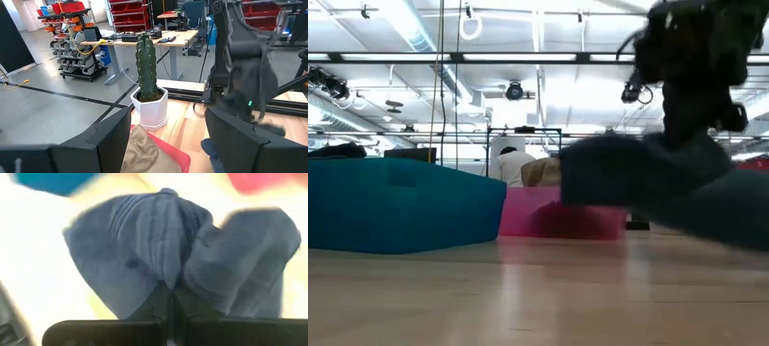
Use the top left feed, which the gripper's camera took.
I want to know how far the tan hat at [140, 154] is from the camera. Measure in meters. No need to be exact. 0.41 m
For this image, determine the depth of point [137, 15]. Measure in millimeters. 5541 mm
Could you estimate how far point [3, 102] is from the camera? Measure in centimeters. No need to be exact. 303 cm
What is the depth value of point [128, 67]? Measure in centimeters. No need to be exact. 373 cm
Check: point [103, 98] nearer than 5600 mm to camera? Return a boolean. True
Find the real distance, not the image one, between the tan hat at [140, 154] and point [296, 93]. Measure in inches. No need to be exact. 30 in
